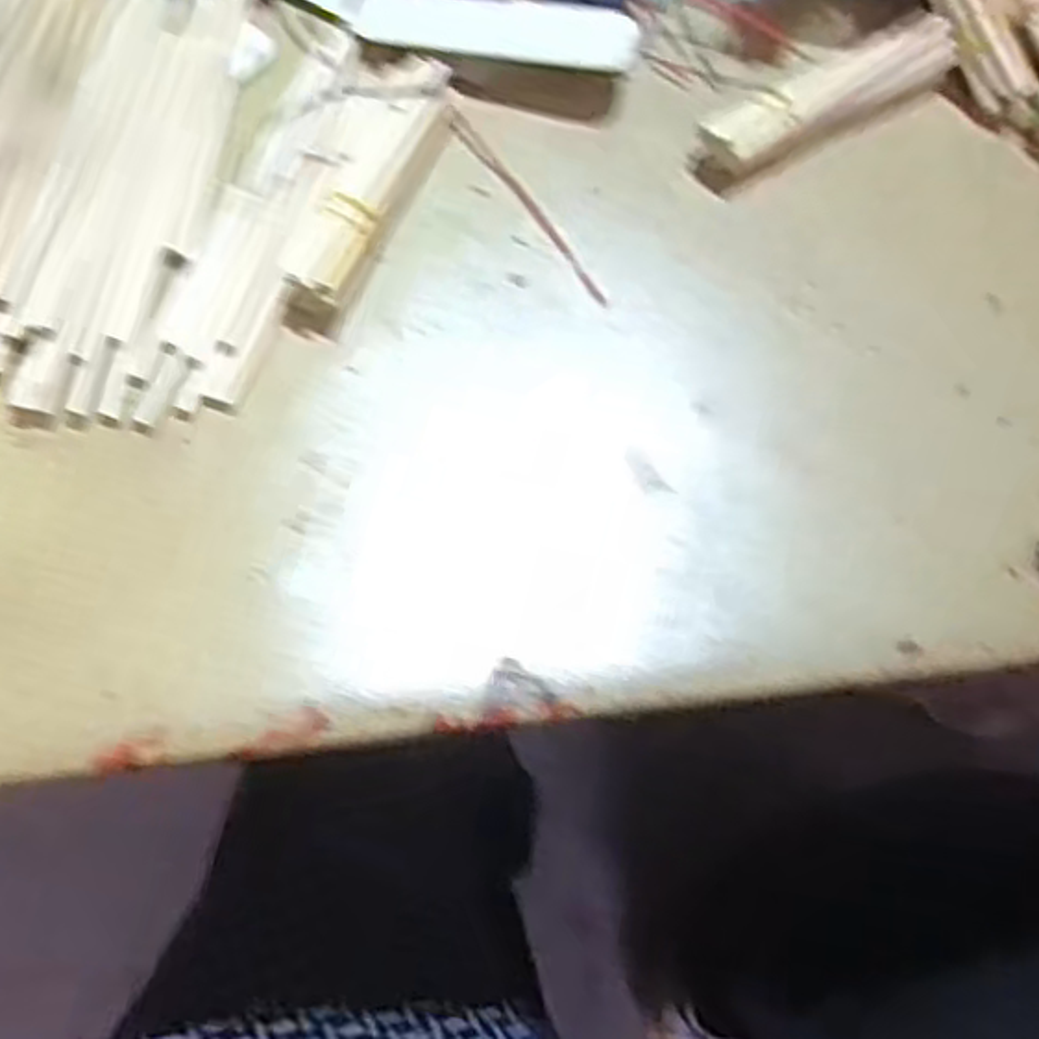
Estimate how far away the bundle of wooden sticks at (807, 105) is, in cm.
41.0
